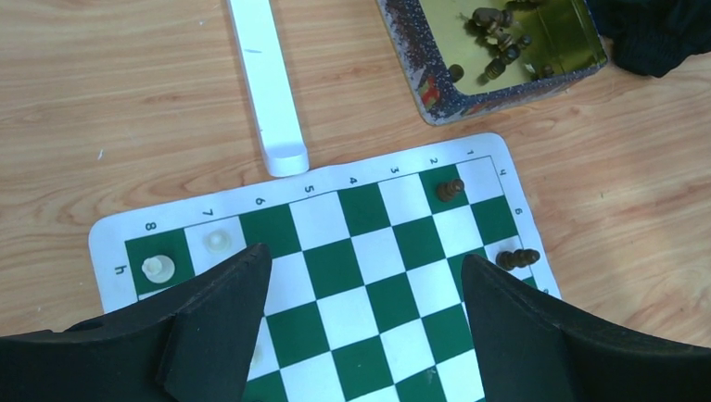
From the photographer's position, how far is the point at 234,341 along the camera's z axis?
0.11m

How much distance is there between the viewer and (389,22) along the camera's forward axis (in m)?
0.35

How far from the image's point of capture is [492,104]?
1.090 feet

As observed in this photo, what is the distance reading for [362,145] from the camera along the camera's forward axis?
1.072ft

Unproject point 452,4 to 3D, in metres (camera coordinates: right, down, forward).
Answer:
(0.093, -0.188, 0.382)

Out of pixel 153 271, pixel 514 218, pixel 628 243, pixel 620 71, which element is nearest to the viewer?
pixel 153 271

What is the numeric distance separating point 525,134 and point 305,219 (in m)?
0.22

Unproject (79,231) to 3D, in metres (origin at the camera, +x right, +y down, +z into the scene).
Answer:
(-0.179, 0.020, 0.261)

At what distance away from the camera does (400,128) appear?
339mm

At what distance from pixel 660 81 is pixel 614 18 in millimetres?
97

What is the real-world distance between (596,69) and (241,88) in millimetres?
303

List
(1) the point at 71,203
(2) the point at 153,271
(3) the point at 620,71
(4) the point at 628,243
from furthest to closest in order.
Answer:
1. (3) the point at 620,71
2. (4) the point at 628,243
3. (1) the point at 71,203
4. (2) the point at 153,271

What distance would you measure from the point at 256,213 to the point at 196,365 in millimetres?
209

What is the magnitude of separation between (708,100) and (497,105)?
0.31 meters

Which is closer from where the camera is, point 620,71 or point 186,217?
point 186,217

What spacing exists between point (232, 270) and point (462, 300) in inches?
9.56

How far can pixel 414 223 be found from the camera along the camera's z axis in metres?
0.32

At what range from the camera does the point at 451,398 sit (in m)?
0.30

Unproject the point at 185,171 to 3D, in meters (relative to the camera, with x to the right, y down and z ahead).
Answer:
(-0.120, -0.021, 0.287)

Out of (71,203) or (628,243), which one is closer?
(71,203)

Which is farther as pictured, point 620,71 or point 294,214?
point 620,71

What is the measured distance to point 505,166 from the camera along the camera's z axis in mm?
357

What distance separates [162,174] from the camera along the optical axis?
28.2 centimetres
